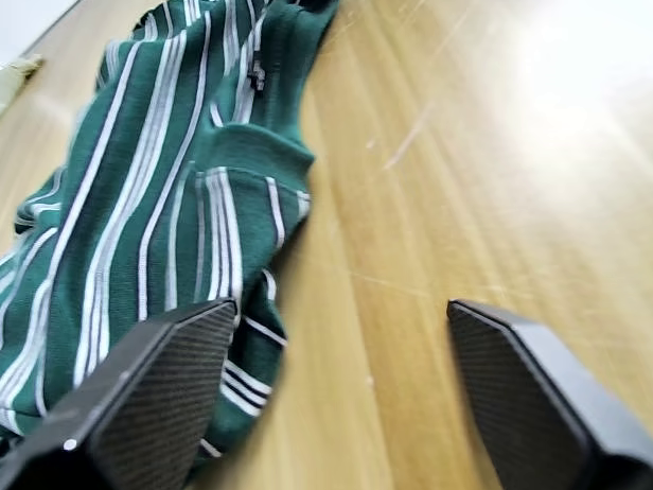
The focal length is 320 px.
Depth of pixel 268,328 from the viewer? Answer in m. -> 0.107 meters.
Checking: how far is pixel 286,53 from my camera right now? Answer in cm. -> 19.2 centimeters.
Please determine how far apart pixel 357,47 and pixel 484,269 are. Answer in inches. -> 6.0 inches.
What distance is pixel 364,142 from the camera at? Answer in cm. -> 15.1 centimeters.
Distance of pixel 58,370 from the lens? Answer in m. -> 0.124 meters.
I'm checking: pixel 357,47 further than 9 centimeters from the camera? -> Yes.
